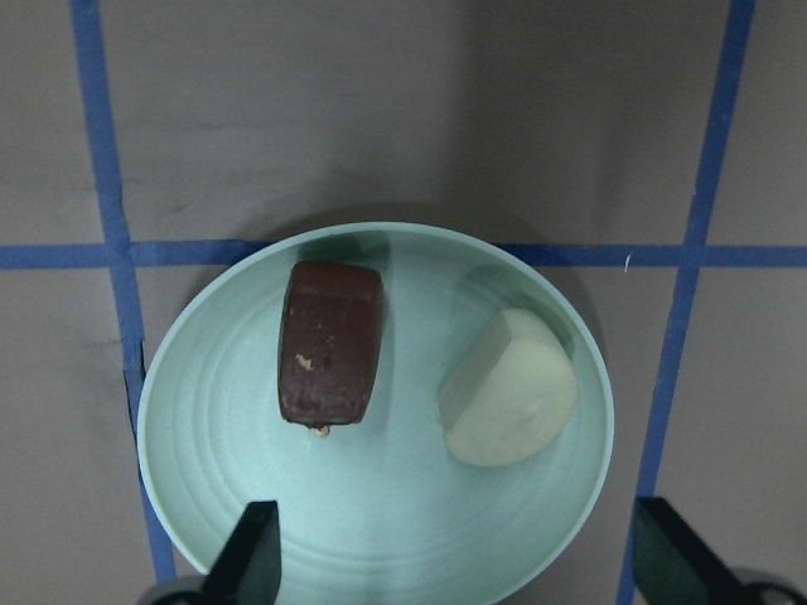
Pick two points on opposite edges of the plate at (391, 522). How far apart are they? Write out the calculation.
True size ≈ 19.2 cm
Edge pixels: (140, 414), (612, 414)
Apparent size = 612 − 140 = 472 px
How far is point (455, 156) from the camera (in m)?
0.232
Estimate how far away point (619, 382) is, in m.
0.272
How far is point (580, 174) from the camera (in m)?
0.238
